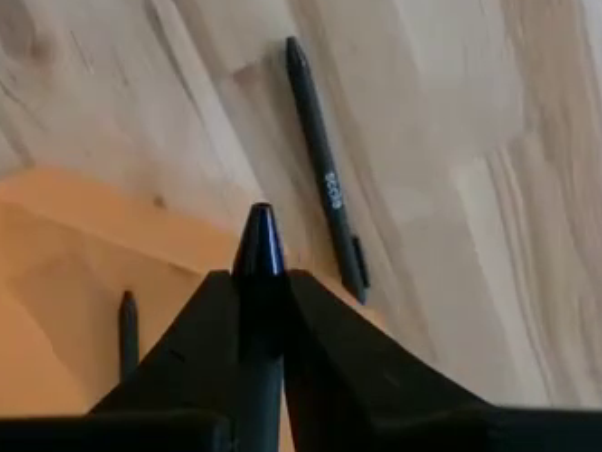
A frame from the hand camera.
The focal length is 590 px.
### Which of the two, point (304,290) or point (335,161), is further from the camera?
point (335,161)

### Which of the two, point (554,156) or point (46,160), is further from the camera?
point (554,156)

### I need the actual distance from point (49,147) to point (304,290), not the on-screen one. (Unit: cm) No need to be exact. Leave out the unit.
20

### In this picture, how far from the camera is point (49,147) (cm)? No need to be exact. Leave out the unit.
25

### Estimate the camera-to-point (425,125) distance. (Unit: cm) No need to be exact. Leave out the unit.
29

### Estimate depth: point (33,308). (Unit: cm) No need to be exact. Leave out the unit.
28

